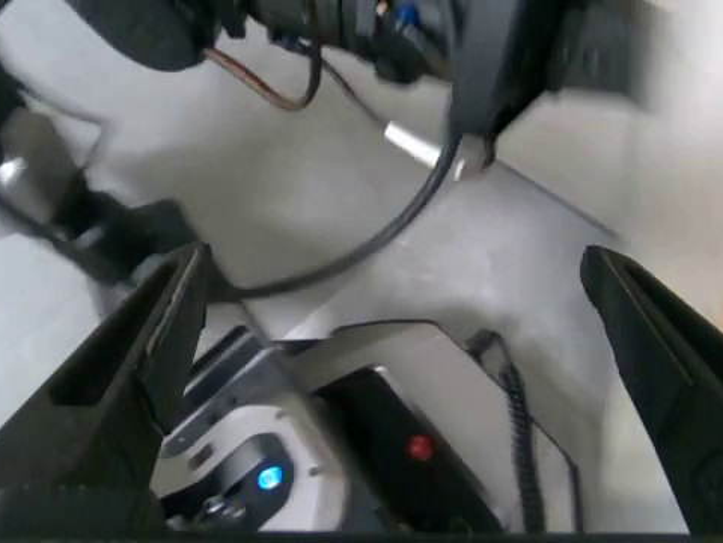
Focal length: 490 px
(1) Could you check which is nearer to the camera, the spot at pixel (597, 371) or the spot at pixel (431, 240)?
Solution: The spot at pixel (597, 371) is closer.
(2) Could you check which is nearer to the camera, the spot at pixel (207, 477) or the spot at pixel (351, 303)?
Solution: The spot at pixel (207, 477) is closer.
(3) Could you check which is nearer to the camera, the spot at pixel (270, 177) or the spot at pixel (413, 278)?
Solution: The spot at pixel (270, 177) is closer.
(4) From the camera, how far is the spot at pixel (184, 154)?
Solution: It's 752 millimeters away.
(5) Now find how far the spot at pixel (413, 278) is from the spot at pixel (597, 371).
Solution: They're about 383 millimeters apart.
(6) Please estimate how far the spot at pixel (351, 303) lies from the spot at pixel (207, 477).
Solution: Estimated: 569 millimeters.
